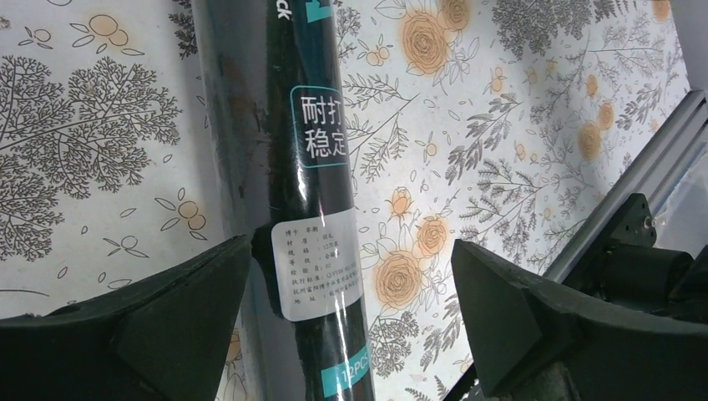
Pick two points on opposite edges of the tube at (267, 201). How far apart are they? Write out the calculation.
Physical span: about 5.8 cm
Endpoints: (222, 207), (352, 192)
Span in the image = sqrt((352 - 222)^2 + (207 - 192)^2) = 131 px
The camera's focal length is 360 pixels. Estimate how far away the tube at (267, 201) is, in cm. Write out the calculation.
Distance = focal length * physical span / span in the image = 360 * 5.8 / 131 = 15.9 cm
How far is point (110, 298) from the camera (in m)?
0.085
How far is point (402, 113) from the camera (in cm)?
25.3
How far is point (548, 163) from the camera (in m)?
0.331
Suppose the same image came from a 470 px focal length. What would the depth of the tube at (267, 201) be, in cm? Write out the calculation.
Distance = focal length * physical span / span in the image = 470 * 5.8 / 131 = 20.8 cm
